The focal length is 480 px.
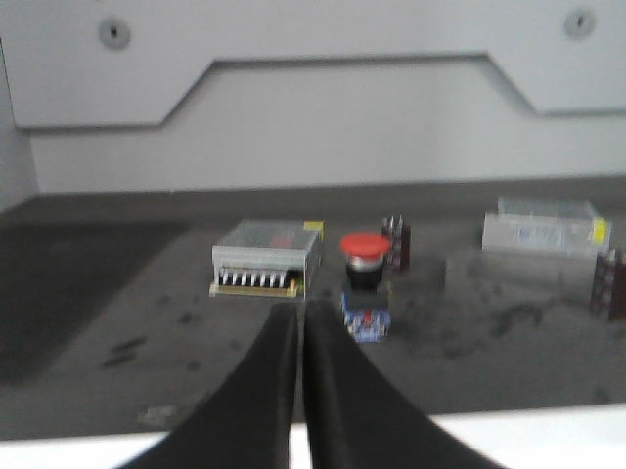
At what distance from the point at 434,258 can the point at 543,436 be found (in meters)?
0.32

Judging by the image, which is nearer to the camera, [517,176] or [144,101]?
[144,101]

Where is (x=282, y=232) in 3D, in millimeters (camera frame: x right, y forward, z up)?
(-23, 541, -21)

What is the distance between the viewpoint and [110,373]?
0.34 metres

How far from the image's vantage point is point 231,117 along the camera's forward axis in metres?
0.94

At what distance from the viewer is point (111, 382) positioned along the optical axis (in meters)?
0.33

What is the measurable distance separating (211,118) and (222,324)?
0.60 m

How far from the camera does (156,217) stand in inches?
30.17

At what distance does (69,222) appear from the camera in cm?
75.4

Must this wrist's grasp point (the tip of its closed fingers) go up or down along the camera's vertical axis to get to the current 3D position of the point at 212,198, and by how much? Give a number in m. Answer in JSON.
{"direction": "up", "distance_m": 0.057}

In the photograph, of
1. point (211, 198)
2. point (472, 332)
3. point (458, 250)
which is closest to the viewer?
point (472, 332)

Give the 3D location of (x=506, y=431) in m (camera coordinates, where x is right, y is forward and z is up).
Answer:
(0.104, 0.248, -0.111)

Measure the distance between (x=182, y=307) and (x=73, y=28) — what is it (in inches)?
25.63

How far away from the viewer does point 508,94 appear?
0.95 m

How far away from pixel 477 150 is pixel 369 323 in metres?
0.71

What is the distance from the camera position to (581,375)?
0.33m

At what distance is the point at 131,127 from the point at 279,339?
3.010 feet

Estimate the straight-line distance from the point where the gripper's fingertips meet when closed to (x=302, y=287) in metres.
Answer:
0.34

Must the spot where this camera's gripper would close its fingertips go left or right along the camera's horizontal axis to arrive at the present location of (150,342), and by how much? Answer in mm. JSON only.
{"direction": "left", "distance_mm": 121}

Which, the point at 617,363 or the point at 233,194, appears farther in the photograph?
the point at 233,194

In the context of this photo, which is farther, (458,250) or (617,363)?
(458,250)

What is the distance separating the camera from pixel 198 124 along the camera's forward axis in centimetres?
93.8

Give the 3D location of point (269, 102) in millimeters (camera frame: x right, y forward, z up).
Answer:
(-64, 933, 216)

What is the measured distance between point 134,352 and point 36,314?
5.22 inches

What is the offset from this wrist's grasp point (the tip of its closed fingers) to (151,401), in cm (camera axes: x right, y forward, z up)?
(-9.8, 19.3, -9.1)

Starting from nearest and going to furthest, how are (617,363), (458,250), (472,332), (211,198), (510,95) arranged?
1. (617,363)
2. (472,332)
3. (458,250)
4. (211,198)
5. (510,95)

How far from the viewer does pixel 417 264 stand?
0.54 metres
